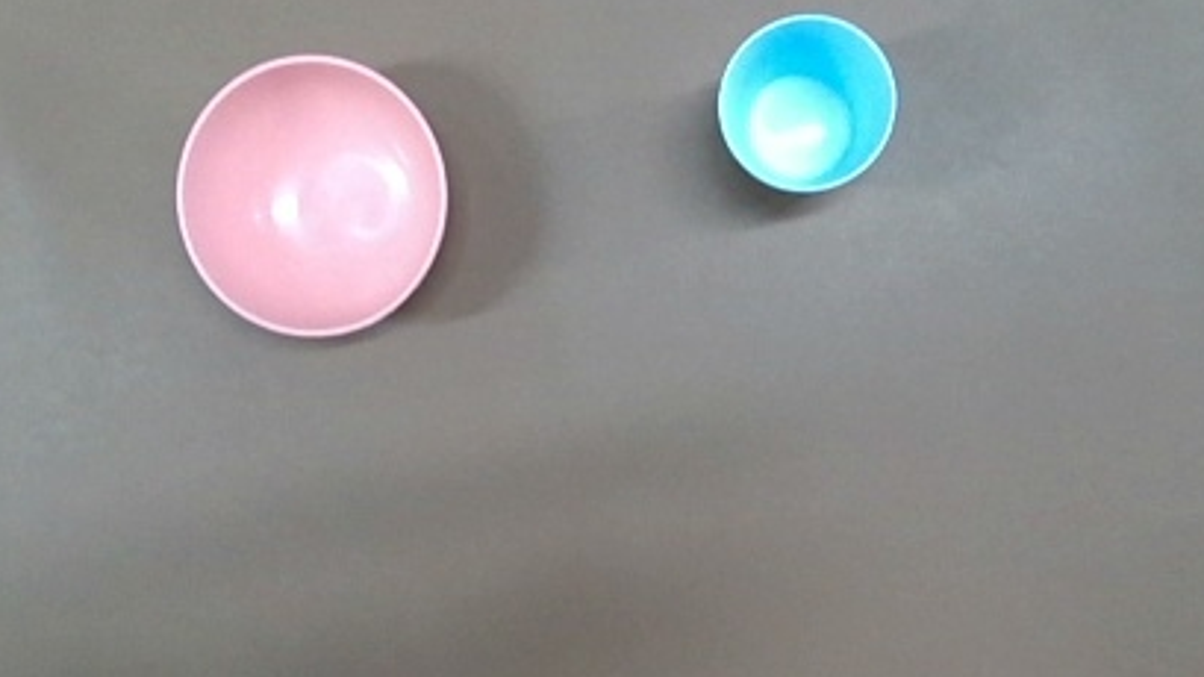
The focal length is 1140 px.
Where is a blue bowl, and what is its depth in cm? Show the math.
Position in the image: (805, 95)
Endpoints: (808, 16), (808, 192)
Span in pixels = 192 - 16 = 176 px
Real span ≈ 8.6 cm
Distance from the camera = focal length × real span / span in pixels = 1140 × 8.6 / 176 = 55.7 cm
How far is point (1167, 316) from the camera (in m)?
0.566
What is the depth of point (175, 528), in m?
0.622
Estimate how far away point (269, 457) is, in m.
0.615
